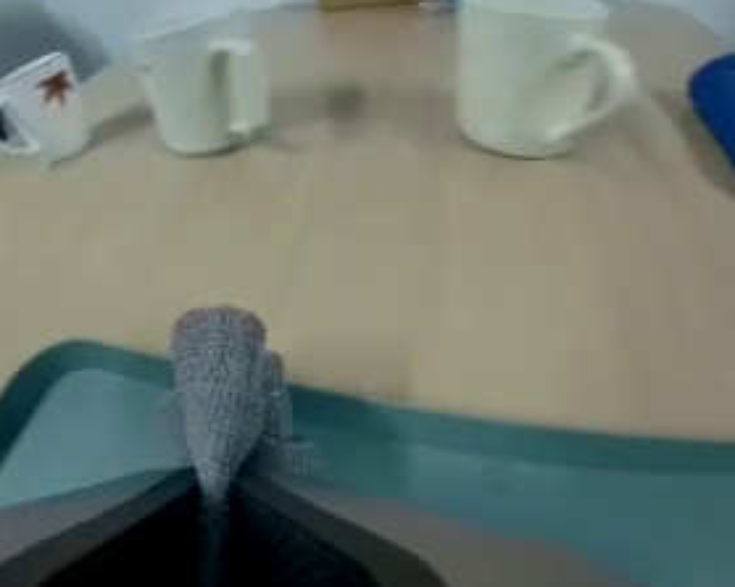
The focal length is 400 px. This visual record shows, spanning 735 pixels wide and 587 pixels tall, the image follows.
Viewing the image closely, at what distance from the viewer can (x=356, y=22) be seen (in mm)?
490

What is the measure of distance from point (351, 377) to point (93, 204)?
0.231 meters

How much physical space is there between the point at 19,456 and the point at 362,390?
14.7cm

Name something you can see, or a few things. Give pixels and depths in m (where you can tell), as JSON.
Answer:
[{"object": "tray", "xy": [649, 522]}, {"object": "grey cloth", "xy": [225, 377], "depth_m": 0.103}]

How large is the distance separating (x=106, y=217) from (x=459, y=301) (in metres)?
0.228

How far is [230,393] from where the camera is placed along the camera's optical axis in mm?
102

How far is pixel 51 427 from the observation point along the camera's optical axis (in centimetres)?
12.7

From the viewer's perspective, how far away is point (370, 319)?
0.174m

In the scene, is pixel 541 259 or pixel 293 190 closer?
pixel 541 259

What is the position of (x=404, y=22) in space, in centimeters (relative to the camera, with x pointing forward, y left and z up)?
(47.5, -6.9, 35.1)

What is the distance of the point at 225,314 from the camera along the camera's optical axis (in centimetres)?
11.2

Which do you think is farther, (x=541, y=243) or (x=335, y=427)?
(x=541, y=243)

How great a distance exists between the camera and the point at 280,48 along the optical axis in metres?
0.437

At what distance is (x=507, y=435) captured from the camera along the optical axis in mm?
130

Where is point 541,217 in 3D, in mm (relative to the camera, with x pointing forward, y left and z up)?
(217, -94, 39)

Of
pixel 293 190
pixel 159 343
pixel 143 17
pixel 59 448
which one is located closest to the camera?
pixel 59 448

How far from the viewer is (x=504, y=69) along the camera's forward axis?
214mm

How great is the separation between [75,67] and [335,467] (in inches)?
42.94
